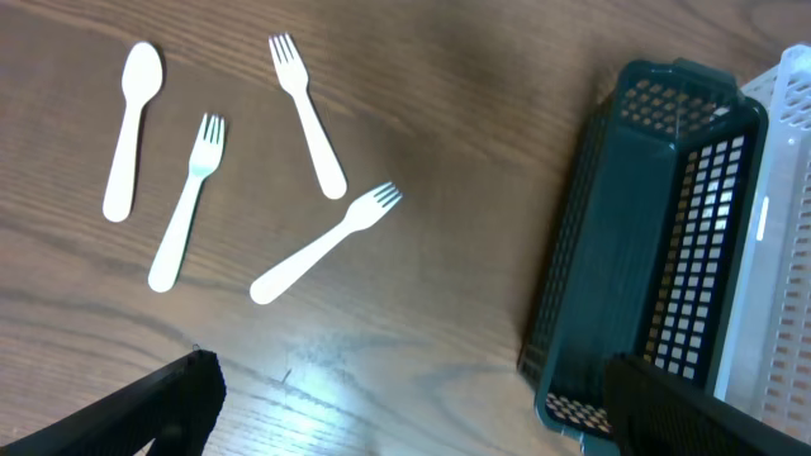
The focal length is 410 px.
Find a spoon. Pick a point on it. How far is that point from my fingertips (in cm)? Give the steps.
Where the fingertips would meet: at (404, 374), depth: about 9.5 cm
Spoon: at (142, 80), depth: about 37.2 cm
Forward = object depth - fingertip depth = 37.2 - 9.5 = 27.7 cm
Right of the fingertips: about -24.2 cm
Down from the fingertips: about -16.9 cm
Total distance = sqrt(forward^2 + right^2 + down^2) = sqrt(27.7^2 + (-24.2)^2 + (-16.9)^2) = 40.5 cm
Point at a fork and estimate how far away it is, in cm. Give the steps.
Location: (368, 209)
Edges: (252, 296), (395, 188)
Apparent span = sqrt((395 - 252)^2 + (296 - 188)^2) = 179 px
Real span: about 16.1 cm
Depth = focal length * real span / apparent span = 410 * 16.1 / 179 = 36.9 cm
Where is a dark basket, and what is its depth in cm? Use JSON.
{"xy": [638, 290], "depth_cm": 39.2}
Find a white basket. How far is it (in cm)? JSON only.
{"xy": [764, 378], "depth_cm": 39.0}
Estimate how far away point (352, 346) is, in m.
0.367
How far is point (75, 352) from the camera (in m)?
0.349
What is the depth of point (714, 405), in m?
0.066
